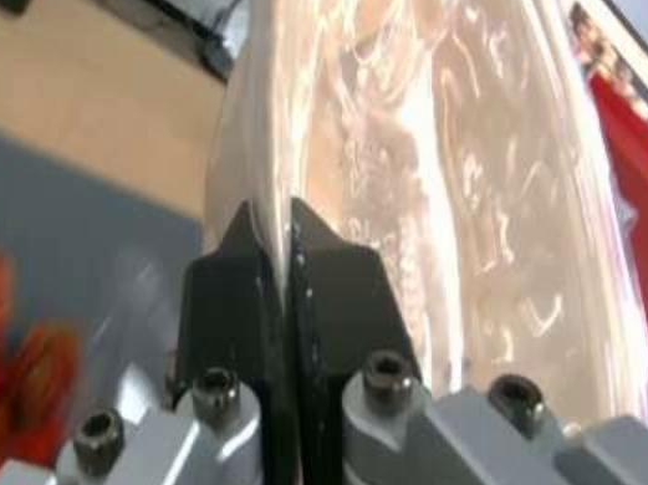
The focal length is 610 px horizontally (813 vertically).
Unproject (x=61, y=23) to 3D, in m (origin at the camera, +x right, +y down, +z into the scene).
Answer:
(-0.271, -0.170, 0.584)

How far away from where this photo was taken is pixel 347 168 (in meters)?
0.192

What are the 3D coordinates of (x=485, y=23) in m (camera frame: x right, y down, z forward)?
(0.055, -0.057, 0.219)

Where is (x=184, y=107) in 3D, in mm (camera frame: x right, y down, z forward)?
(-163, -117, 683)

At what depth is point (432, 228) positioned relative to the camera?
213 millimetres

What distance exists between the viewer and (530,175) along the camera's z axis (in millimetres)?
226

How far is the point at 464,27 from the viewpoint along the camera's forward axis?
216mm

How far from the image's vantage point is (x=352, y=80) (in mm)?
192

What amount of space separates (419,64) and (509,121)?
0.124 feet

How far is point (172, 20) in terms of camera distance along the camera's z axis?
112.72 inches

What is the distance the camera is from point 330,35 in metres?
0.186

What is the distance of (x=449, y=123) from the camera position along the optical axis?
21.6 cm

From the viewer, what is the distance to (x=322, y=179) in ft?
0.608
